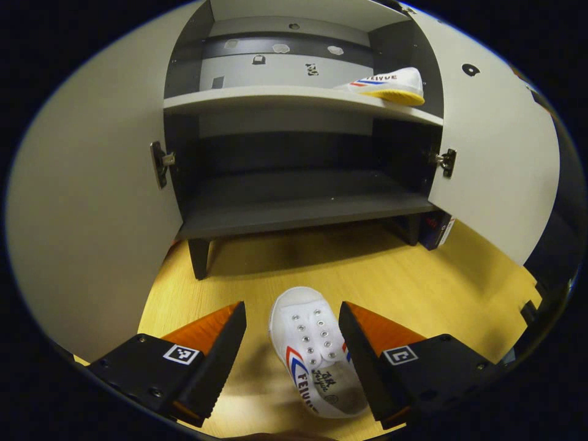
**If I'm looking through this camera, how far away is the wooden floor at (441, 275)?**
10.9 in.

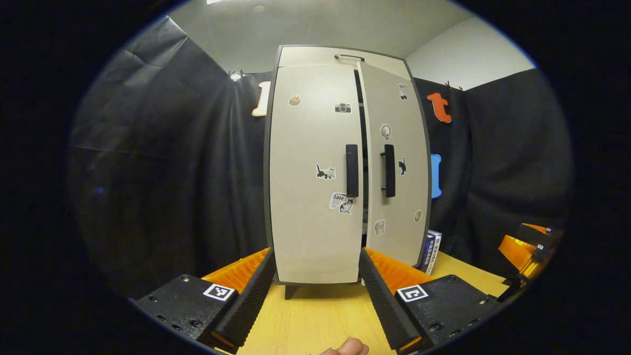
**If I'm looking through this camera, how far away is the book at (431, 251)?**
18.0 in.

